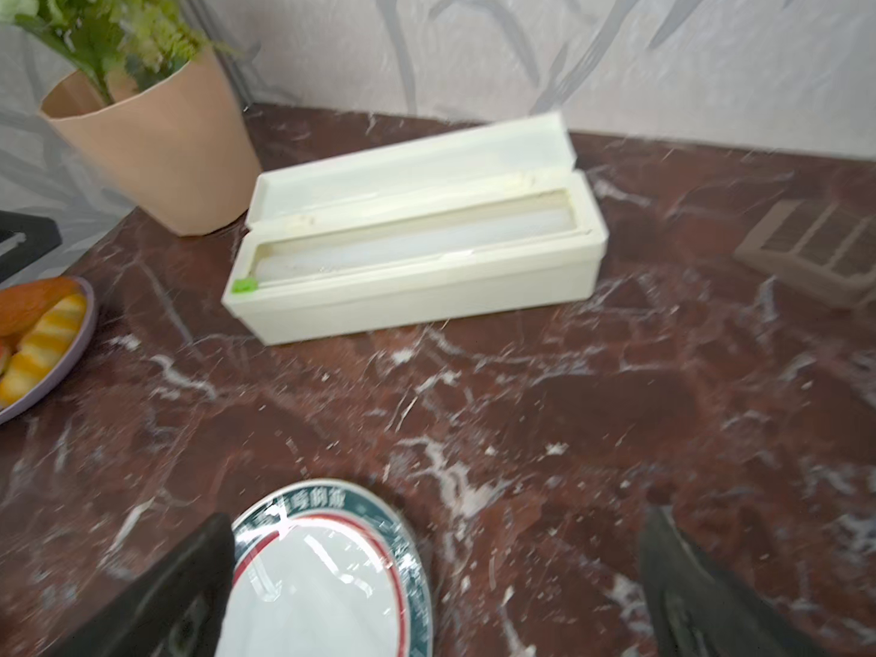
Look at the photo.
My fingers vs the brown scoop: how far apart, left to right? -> Right by 33 centimetres.
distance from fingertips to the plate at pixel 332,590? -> 25 centimetres.
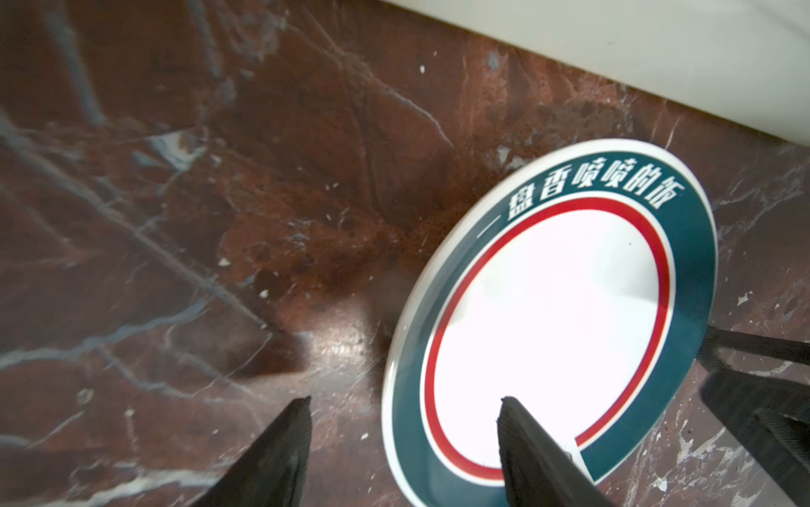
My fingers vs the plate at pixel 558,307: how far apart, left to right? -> Right by 7 centimetres.
